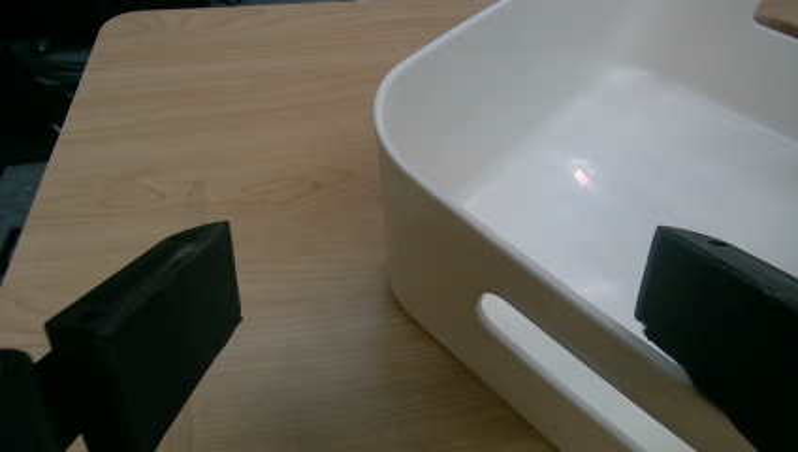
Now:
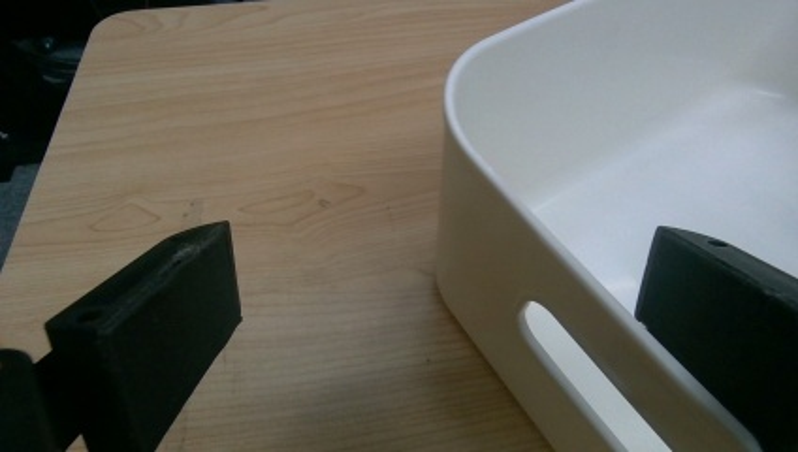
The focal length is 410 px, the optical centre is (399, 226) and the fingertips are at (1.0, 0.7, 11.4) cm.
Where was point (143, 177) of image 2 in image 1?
[150, 160]
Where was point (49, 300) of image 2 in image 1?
[64, 266]
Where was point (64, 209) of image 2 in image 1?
[77, 187]
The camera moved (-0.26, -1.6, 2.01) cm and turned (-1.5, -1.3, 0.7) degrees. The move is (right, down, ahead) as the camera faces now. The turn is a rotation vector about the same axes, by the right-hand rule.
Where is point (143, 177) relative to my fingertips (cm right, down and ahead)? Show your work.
Same point in image 1: (150, 160)
Lens distortion: small
Without the rotation = (150, 160) rotated by (1.5, 1.3, -0.7) degrees = (161, 153)
Disparity in y = 153 - 177 = -24 px
Pixels from centre = 153 - 226 = -73 px
Depth = (focal length * move down - pixels from centre * move ahead) / disparity = (410 * (-1.6) - (-73) * 2.01) / (-24) = (-656 - (-146.73)) / (-24) = -509.27 / (-24) = 21.2 cm
Right of the camera = (x - centre x) * depth / focal length = (143 - 399) * 21.2 / 410 = -13.2 cm
Down from the camera = (y - centre y) * depth / focal length = (177 - 226) * 21.2 / 410 = -2.5 cm
From the fingertips = (right, down, depth) - fingertips = (-13.2, -2.5, 21.2) - (1.0, 0.7, 11.4) = (-14.2, -3.2, 9.8) cm
Between the fingers? no
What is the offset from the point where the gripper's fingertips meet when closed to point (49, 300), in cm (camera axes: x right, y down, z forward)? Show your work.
Same point in image 1: (64, 266)
Lens distortion: small
Without the rotation = (64, 266) rotated by (1.5, 1.3, -0.7) degrees = (80, 259)
Disparity in y = 259 - 300 = -41 px
Pixels from centre = 259 - 226 = 33 px
Depth = (focal length * move down - pixels from centre * move ahead) / disparity = (410 * (-1.6) - 33 * 2.01) / (-41) = (-656 - 66.33) / (-41) = -722.33 / (-41) = 17.6 cm
Right of the camera ≈ -15.2 cm
Down from the camera ≈ 3.2 cm
From the fingertips = (right, down, depth) - fingertips = (-15.2, 3.2, 17.6) - (1.0, 0.7, 11.4) = (-16.2, 2.5, 6.2) cm
Between the fingers? no
